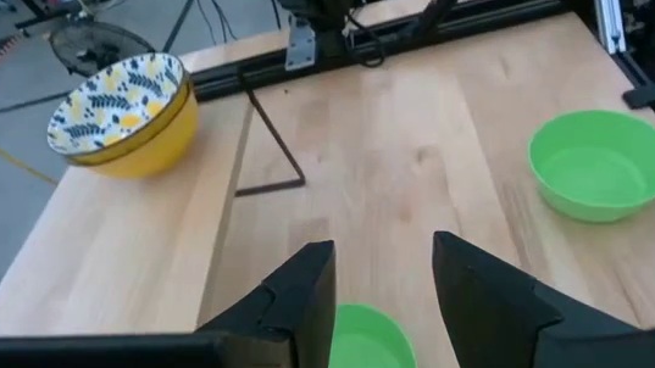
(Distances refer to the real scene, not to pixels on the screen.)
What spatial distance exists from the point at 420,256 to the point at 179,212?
0.744ft

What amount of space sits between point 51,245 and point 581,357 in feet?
1.301

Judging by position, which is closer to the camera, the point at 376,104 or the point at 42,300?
the point at 42,300

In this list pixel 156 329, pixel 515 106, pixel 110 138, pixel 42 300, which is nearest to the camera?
pixel 156 329

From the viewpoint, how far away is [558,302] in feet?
0.210

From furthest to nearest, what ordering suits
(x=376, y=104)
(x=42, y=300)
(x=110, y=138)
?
(x=376, y=104) > (x=110, y=138) > (x=42, y=300)

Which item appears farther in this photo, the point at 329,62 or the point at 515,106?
the point at 329,62

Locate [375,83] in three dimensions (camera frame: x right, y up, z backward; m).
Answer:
(0.070, 0.148, -0.578)

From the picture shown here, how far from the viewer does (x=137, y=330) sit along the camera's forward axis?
0.260 m

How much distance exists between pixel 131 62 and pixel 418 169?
1.032 feet

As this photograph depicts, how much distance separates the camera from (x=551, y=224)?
0.366m

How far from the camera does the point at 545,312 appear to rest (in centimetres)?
6.1

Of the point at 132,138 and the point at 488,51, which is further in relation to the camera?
the point at 488,51

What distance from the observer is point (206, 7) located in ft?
9.694

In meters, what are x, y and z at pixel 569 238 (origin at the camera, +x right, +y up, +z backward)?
(0.222, -0.050, -0.352)

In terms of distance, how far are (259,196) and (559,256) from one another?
0.342 metres

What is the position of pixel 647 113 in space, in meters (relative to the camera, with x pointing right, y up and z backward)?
(0.343, 0.075, -0.404)

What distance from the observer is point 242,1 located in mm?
2815

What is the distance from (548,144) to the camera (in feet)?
1.297

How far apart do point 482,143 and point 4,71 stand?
411.6cm

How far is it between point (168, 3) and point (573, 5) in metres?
3.383

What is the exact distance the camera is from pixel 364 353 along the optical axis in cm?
34.9

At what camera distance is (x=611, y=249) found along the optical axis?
1.097 feet
